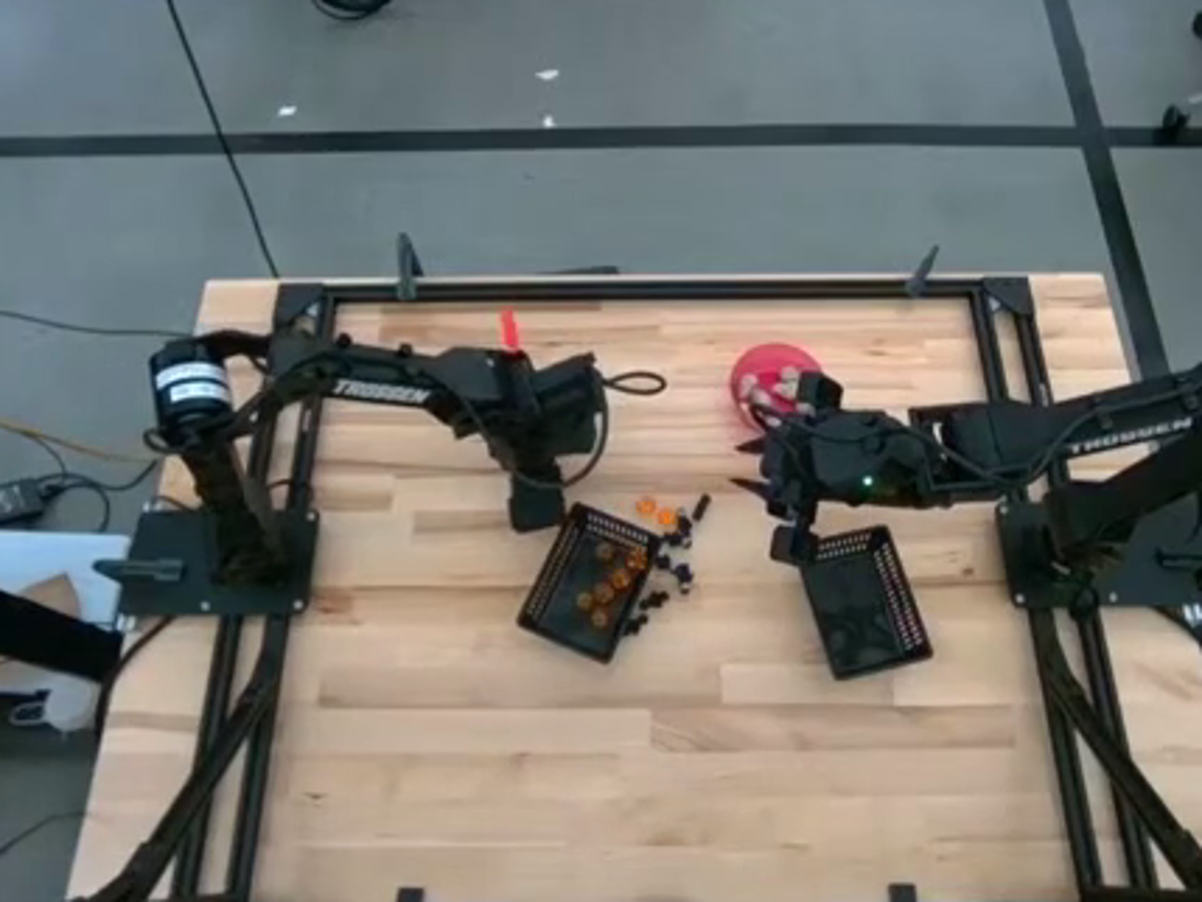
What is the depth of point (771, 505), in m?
0.834
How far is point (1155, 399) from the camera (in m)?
0.685
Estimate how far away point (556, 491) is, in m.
0.982
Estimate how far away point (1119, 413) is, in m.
0.692
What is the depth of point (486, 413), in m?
0.835
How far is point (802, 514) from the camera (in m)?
0.832
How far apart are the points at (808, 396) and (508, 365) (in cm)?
29.9
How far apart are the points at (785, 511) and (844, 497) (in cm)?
6.3
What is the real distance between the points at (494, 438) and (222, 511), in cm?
26.6
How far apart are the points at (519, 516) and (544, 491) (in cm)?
3.9
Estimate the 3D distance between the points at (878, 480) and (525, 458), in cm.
40.6
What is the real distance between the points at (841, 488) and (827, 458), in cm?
7.8
